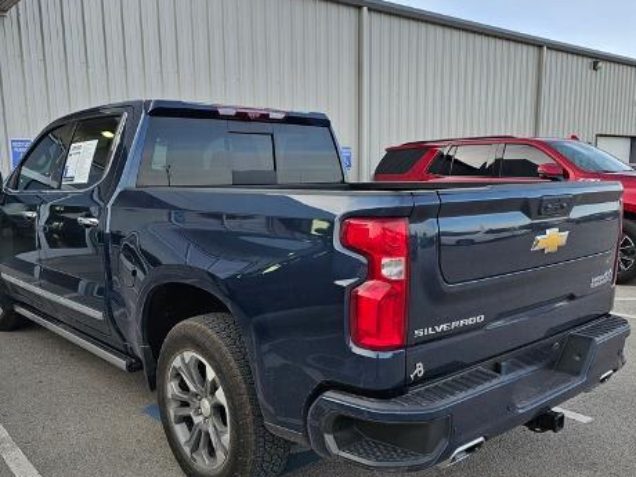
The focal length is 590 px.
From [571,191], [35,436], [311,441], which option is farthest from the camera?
[35,436]

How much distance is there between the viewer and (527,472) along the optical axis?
3.01 m

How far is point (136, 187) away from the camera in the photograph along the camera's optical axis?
319cm

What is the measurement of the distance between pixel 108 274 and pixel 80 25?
7.02 metres

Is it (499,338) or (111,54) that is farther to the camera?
(111,54)

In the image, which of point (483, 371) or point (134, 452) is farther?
point (134, 452)

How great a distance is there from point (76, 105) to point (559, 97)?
13.9m

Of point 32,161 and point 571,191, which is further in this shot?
point 32,161

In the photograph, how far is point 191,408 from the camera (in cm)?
274

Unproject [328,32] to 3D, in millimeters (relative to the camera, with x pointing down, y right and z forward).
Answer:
(-4036, 190, 11950)

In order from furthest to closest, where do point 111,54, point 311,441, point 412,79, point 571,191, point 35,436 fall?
point 412,79 > point 111,54 > point 35,436 > point 571,191 > point 311,441

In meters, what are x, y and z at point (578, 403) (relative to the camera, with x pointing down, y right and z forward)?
(1.08, 1.70, 3.93)

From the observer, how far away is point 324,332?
2.10 m

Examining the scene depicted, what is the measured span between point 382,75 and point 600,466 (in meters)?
10.9

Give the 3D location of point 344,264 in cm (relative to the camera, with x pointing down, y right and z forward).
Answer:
(9, 9, 205)

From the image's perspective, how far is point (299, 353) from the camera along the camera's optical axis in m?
2.19

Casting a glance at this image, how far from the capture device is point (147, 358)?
3089 mm

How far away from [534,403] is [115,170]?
2433 millimetres

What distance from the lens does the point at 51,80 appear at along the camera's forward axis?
8730 millimetres

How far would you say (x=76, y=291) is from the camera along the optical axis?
3646 mm

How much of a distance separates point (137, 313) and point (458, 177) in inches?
254

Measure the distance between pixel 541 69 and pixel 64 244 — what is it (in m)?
16.0

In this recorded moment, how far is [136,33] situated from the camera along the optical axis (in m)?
9.45
